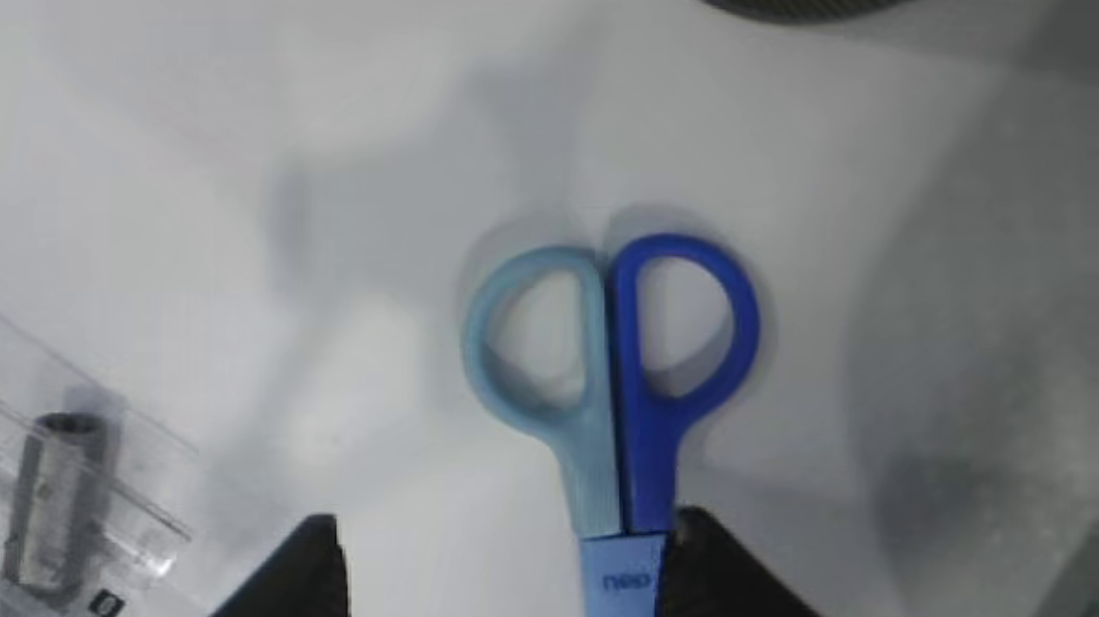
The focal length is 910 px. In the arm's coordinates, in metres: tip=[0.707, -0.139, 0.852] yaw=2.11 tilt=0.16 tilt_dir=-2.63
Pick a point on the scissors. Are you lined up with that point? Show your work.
Scissors: pixel (614, 402)
Spot straight below the gripper: (493, 418)
Error right in the image ~ 0.023 m
Error up in the image ~ 0.003 m
Image right, in the arm's axes = (cos(yaw), sin(yaw)) = (cos(2.11), sin(2.11)) = (-0.513, 0.858)
Image up, in the arm's axes = (-sin(yaw), cos(yaw)) = (-0.858, -0.513)
Move = error right * image right + error up * image up = 0.023 * (-0.513, 0.858) + 0.003 * (-0.858, -0.513) = (-0.014, 0.018) m
Goal = tip + move = (0.707, -0.139) + (-0.014, 0.018) = (0.693, -0.121) m
Distance to move = sqrt((-0.014)**2 + 0.018**2) = 0.023 m
Lined up (within 0.02 m)? 0.023 >= 0.02, so no
